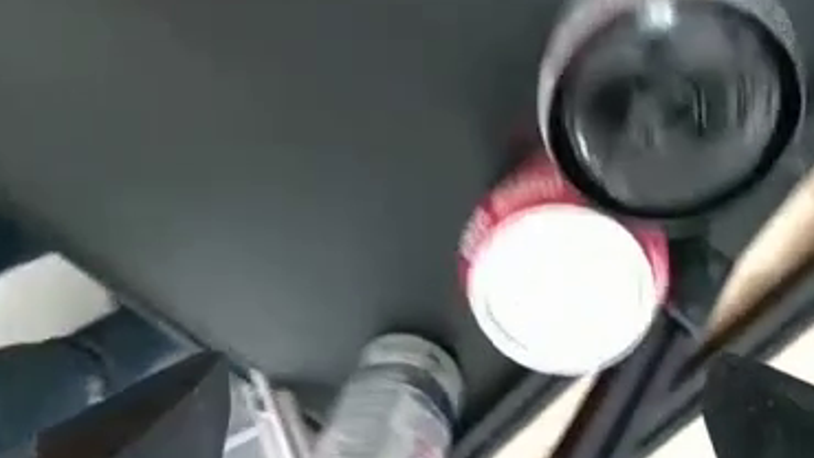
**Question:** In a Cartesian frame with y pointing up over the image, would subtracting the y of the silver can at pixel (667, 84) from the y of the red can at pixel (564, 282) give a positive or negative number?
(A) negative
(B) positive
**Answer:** (A) negative

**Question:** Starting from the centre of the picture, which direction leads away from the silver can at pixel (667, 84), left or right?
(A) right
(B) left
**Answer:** (B) left

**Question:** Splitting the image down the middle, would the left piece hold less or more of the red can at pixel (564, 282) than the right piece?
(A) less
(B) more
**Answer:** (A) less

